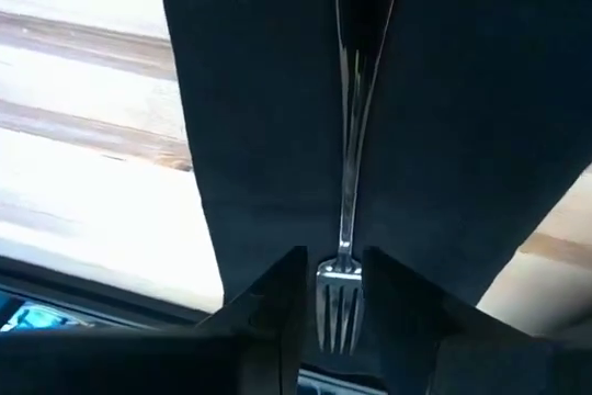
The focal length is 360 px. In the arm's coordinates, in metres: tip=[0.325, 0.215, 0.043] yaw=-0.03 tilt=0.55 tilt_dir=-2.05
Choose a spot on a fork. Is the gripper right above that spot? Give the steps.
Fork: pixel (341, 286)
Where the gripper would land: (352, 195)
Error right in the picture: about 0.002 m
Error up in the picture: about -0.052 m
Picture right, in the arm's axes = (cos(yaw), sin(yaw)) = (cos(-0.03), sin(-0.03)) = (1.000, -0.030)
Picture up, in the arm's axes = (-sin(yaw), cos(yaw)) = (0.030, 1.000)
Move = error right * picture right + error up * picture up = 0.002 * (1.000, -0.030) + (-0.052) * (0.030, 1.000) = (0.000, -0.052) m
New position = tip + move = (0.325, 0.215) + (0.000, -0.052) = (0.325, 0.163) m
Length of the move = sqrt(0.000^2 + (-0.052)^2) = 0.052 m
Lined up (within 0.02 m)? 0.052 >= 0.02, so no
